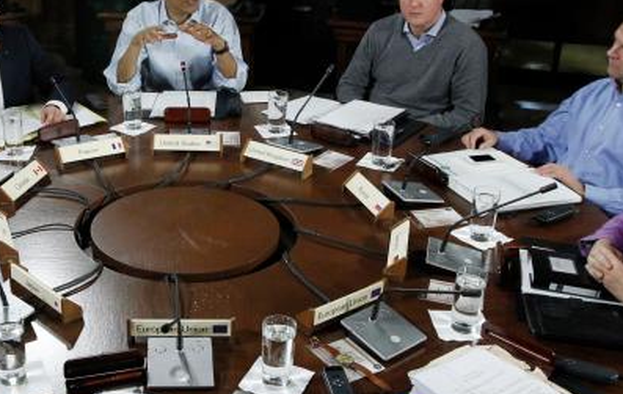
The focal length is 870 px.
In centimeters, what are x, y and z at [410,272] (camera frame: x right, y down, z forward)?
(22, 18, 212)

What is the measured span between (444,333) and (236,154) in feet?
3.51

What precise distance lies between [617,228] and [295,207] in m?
0.80

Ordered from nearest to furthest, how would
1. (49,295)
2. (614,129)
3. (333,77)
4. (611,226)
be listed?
(49,295), (611,226), (614,129), (333,77)

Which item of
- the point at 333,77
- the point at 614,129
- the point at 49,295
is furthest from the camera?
the point at 333,77

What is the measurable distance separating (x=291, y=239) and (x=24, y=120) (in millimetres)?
1114

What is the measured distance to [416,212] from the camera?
240 cm

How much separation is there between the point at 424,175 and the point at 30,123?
1278 mm

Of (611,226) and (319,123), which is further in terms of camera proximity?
(319,123)

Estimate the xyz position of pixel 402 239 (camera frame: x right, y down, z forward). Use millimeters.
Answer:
(198, 96, 2045)

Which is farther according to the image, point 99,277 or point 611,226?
point 611,226

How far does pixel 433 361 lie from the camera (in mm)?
1774

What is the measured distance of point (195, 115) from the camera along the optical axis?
2.93 meters

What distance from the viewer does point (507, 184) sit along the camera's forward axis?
2.58 meters

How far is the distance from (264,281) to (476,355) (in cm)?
50

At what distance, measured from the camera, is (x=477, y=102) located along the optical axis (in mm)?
3349

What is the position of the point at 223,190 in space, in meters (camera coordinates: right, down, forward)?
(-0.25, -0.02, 2.49)

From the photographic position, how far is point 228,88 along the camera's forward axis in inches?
131

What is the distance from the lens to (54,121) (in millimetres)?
2810

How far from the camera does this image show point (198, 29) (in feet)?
10.6

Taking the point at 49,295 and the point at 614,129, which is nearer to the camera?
the point at 49,295

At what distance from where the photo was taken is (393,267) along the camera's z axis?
2053 millimetres

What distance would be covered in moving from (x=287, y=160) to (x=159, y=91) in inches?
37.5
